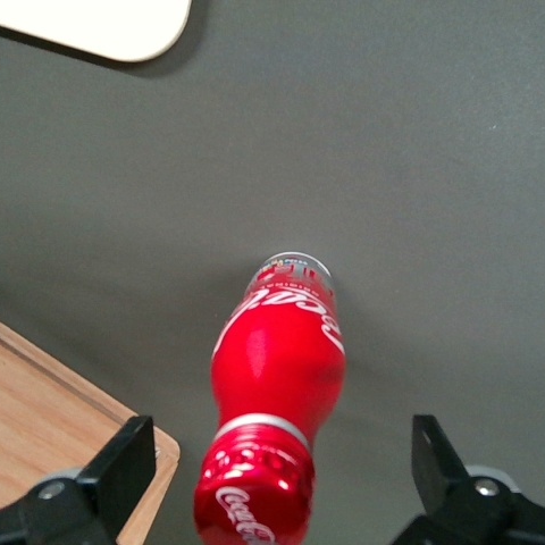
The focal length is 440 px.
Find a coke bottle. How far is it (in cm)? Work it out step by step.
Position in the image: (276, 374)
Edge pixels: (213, 393), (331, 409)
Span in the image = √((331 − 213)² + (409 − 393)²) = 119 px
Actual span ≈ 4.1 cm
Distance = focal length × actual span / span in the image = 440 × 4.1 / 119 = 15.2 cm
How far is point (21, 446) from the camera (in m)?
0.216
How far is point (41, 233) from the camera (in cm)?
26.9
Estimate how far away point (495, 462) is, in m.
0.309
